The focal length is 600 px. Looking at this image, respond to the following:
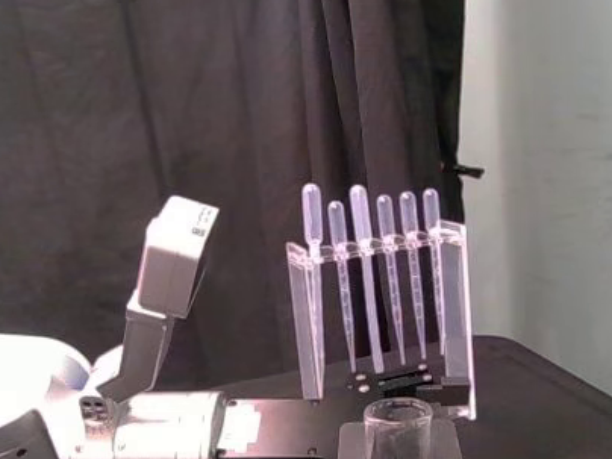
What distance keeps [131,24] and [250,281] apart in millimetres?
527

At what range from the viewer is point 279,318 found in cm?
120.5

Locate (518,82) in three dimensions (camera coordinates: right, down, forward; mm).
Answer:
(411, -284, 1118)

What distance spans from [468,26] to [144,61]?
26.86 inches

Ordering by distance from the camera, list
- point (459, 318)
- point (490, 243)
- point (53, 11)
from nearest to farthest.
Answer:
point (459, 318)
point (53, 11)
point (490, 243)

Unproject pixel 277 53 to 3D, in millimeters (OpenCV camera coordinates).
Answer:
(-49, -317, 1084)

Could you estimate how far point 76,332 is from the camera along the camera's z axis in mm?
1227

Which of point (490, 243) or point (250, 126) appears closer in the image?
point (250, 126)

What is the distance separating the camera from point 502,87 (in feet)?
3.86

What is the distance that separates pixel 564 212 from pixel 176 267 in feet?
3.06

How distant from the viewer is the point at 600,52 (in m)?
0.88

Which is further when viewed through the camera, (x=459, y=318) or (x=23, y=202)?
(x=23, y=202)

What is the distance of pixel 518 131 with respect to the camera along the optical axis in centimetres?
114.3

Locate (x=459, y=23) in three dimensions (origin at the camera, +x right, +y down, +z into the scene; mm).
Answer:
(285, -382, 1083)

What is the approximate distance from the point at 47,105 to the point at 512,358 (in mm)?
938

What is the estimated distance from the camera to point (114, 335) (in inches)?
48.30

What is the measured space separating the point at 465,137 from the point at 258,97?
1.712 ft

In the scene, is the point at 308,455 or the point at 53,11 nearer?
the point at 308,455

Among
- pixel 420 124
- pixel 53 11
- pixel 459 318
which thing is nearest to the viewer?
pixel 459 318

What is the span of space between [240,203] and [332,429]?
87.2cm

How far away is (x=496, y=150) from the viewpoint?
124.2cm

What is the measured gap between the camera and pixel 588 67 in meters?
0.91

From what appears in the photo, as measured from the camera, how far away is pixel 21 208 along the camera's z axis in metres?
1.18
